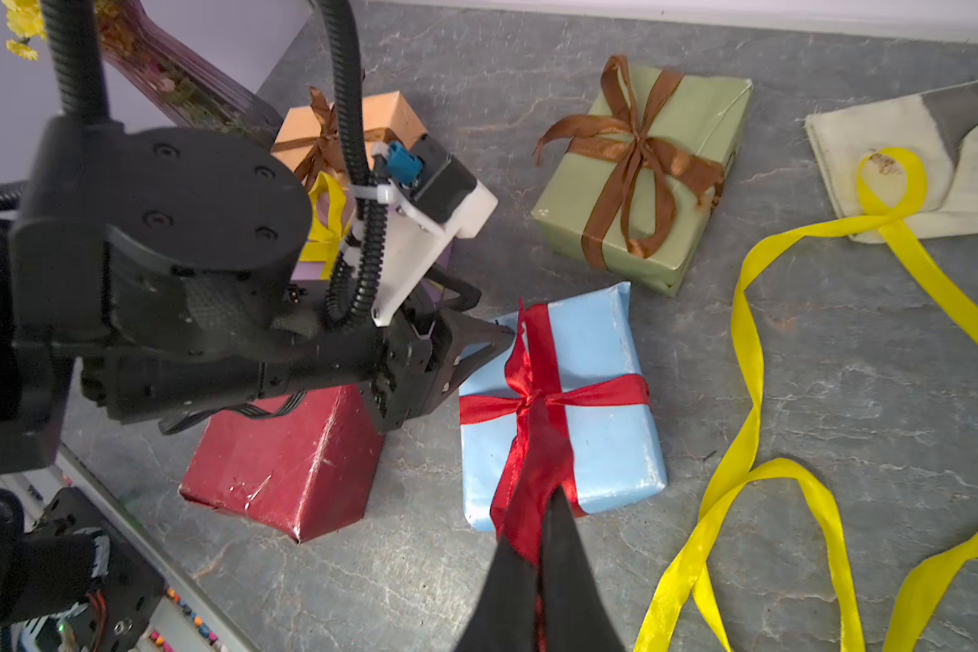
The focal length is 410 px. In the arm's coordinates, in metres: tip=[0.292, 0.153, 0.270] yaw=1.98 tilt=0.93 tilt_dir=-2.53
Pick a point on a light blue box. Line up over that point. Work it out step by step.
Light blue box: pixel (605, 448)
Where the gripper would land: (609, 494)
Error right in the picture ≈ -0.001 m
Error up in the picture ≈ 0.025 m
Picture right, in the arm's axes = (cos(yaw), sin(yaw)) = (cos(1.98), sin(1.98)) = (-0.398, 0.917)
Picture up, in the arm's axes = (-sin(yaw), cos(yaw)) = (-0.917, -0.398)
Move = error right × picture right + error up × picture up = -0.001 × (-0.398, 0.917) + 0.025 × (-0.917, -0.398) = (-0.023, -0.011) m
New position = tip + move = (0.292, 0.153) + (-0.023, -0.011) = (0.269, 0.142) m
Distance to move = √((-0.023)² + (-0.011)²) = 0.025 m
Already lined up (within 0.02 m)? 0.025 ≥ 0.02, so no
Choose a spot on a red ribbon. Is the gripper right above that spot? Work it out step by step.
Red ribbon: pixel (539, 390)
Where the gripper would land: (609, 494)
Error right in the picture ≈ -0.044 m
Error up in the picture ≈ 0.059 m
Picture right, in the arm's axes = (cos(yaw), sin(yaw)) = (cos(1.98), sin(1.98)) = (-0.398, 0.917)
Picture up, in the arm's axes = (-sin(yaw), cos(yaw)) = (-0.917, -0.398)
Move = error right × picture right + error up × picture up = -0.044 × (-0.398, 0.917) + 0.059 × (-0.917, -0.398) = (-0.037, -0.064) m
New position = tip + move = (0.292, 0.153) + (-0.037, -0.064) = (0.255, 0.089) m
Distance to move = √((-0.037)² + (-0.064)²) = 0.074 m
Lined up (within 0.02 m)? 0.074 ≥ 0.02, so no
